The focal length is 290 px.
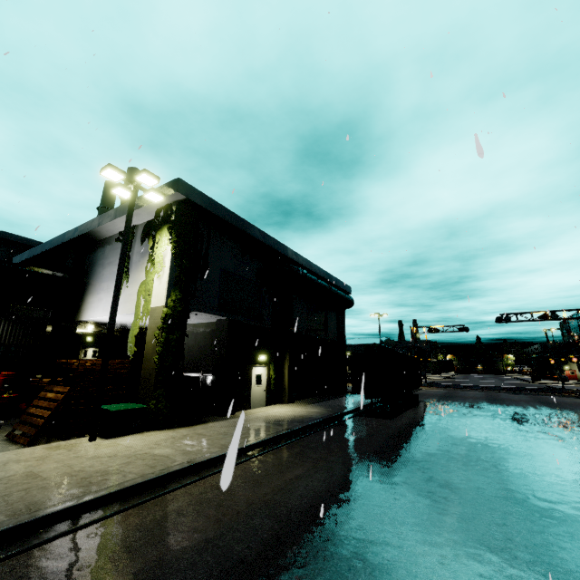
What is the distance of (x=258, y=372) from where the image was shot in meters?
18.0

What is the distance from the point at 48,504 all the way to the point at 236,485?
3.69 meters

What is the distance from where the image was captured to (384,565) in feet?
14.2

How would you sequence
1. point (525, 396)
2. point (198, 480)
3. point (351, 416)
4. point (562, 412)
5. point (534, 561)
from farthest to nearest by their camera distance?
1. point (525, 396)
2. point (562, 412)
3. point (351, 416)
4. point (198, 480)
5. point (534, 561)

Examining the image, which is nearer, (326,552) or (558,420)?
(326,552)

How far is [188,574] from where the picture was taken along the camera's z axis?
407cm

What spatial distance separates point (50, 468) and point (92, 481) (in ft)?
5.60

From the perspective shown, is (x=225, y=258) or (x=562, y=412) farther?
(x=562, y=412)

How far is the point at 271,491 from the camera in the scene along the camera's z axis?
6.73 metres

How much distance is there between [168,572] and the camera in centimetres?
410

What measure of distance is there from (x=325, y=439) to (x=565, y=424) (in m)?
13.7

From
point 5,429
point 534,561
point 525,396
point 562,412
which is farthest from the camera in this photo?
point 525,396

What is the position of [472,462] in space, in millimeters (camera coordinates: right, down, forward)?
(5657, 5349, 8984)

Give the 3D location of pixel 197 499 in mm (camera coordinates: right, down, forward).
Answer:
(-2011, 4541, 6277)

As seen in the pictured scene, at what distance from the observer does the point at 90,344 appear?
2414 centimetres

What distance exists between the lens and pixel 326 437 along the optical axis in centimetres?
1184

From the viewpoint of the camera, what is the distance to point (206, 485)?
23.1ft

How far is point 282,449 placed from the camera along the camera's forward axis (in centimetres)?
1001

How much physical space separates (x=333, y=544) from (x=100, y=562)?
3.56 meters

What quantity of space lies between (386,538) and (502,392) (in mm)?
37086

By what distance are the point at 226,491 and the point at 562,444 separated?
1298 centimetres

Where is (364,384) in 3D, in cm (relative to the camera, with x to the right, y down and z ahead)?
(439, 556, 1702)

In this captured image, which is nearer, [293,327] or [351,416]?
[351,416]
